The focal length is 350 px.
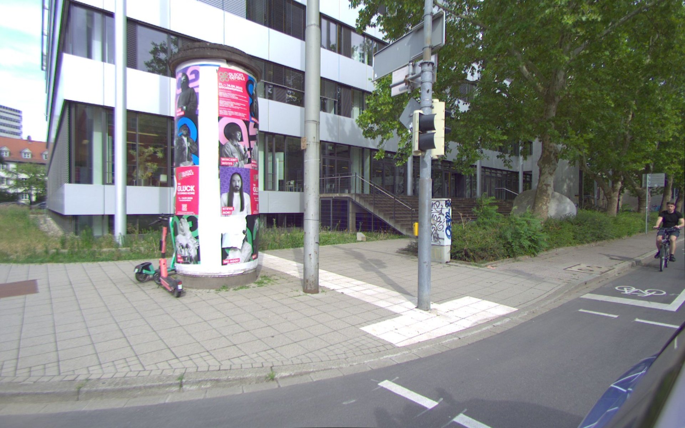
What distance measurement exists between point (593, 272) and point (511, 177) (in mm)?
38365

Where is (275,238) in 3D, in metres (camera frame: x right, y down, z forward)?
(-2.32, 1.01, 13.17)

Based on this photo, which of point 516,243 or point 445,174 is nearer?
point 516,243

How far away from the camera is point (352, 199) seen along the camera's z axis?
18432 mm

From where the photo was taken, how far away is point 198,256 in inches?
239

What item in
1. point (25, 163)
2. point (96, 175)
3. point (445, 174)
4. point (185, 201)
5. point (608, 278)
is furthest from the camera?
point (25, 163)

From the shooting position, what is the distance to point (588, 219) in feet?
46.0

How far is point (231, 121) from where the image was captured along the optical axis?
6.21m

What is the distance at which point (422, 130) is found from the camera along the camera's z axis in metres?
5.10

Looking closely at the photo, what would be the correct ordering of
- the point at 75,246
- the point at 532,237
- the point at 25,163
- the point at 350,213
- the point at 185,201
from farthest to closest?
the point at 25,163
the point at 350,213
the point at 532,237
the point at 75,246
the point at 185,201

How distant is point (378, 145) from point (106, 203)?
11174 mm

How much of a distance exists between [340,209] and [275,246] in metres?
12.1

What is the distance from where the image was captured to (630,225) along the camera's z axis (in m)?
18.1

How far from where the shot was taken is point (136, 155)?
15.3 metres

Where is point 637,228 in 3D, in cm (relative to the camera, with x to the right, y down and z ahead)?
(1569, 93, 1853)

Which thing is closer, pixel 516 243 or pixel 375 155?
pixel 516 243

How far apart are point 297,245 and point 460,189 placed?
25.4 meters

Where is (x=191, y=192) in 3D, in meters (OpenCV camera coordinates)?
(-2.51, -0.29, 6.08)

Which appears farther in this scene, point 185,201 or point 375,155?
point 375,155

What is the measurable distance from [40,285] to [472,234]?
957 cm

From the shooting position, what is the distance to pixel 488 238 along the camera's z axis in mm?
9807

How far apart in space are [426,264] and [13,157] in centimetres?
10308

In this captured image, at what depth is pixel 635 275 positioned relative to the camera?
27.9 feet
